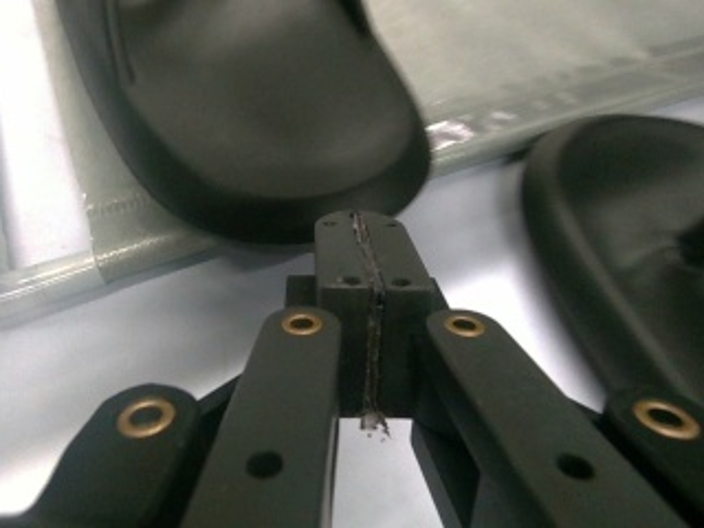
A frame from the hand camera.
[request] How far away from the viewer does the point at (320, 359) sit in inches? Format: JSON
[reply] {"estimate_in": 2.7}
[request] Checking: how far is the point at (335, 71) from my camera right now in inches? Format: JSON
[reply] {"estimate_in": 5.9}
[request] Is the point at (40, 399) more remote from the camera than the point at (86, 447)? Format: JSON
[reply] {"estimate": true}
